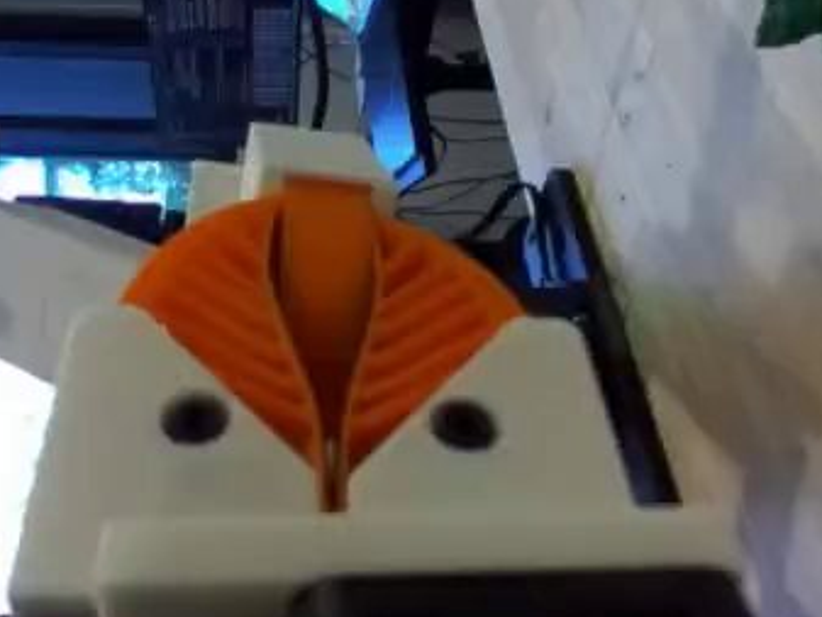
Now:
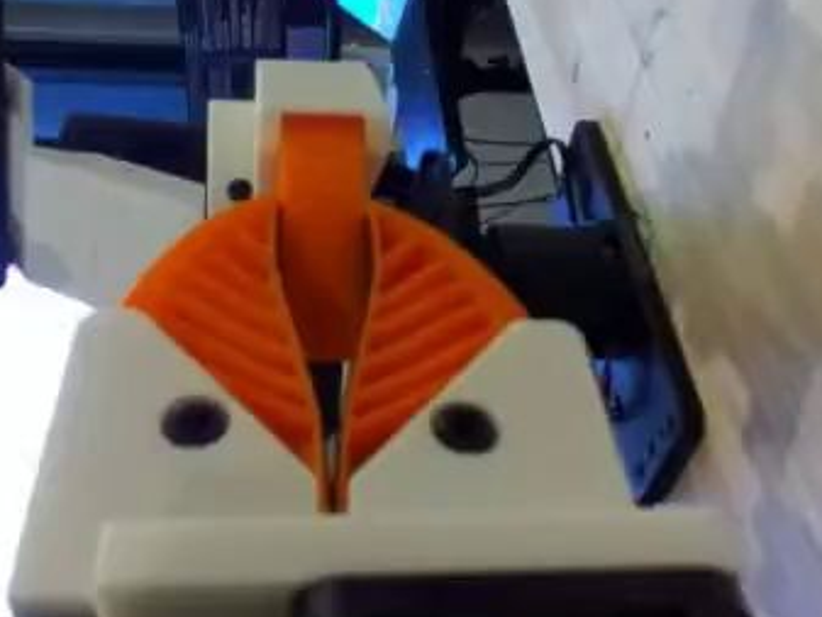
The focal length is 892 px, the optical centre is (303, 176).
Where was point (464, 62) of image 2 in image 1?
[433, 59]
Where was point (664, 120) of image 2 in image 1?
[641, 188]
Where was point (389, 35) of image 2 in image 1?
[357, 28]
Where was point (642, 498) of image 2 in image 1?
hidden
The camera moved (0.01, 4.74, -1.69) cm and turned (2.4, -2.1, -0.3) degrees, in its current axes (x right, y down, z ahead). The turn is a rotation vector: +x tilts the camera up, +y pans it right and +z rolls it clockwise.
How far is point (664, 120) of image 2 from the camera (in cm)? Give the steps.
Match in image 1: (641, 188)
Lens distortion: small
With the camera's turn undone = (641, 188) rotated by (-2.4, 2.1, 0.3) degrees = (679, 228)
Shift in y = 228 - 120 = 108 px
Pixels from centre = 228 - 176 = 52 px
Depth = (focal length * move down - pixels from centre * move ahead) / shift = (892 * 4.74 - 52 * (-1.69)) / 108 = (4228.08 - (-87.88)) / 108 = 4315.96 / 108 = 40.0 cm
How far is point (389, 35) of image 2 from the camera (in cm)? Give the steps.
Match in image 1: (357, 28)
Lens distortion: small
With the camera's turn undone = (357, 28) rotated by (-2.4, 2.1, 0.3) degrees = (390, 66)
Shift in y = 66 - 35 = 31 px
Pixels from centre = 66 - 176 = -110 px
Depth = (focal length * move down - pixels from centre * move ahead) / shift = (892 * 4.74 - (-110) * (-1.69)) / 31 = (4228.08 - 185.9) / 31 = 4042.18 / 31 = 130.4 cm
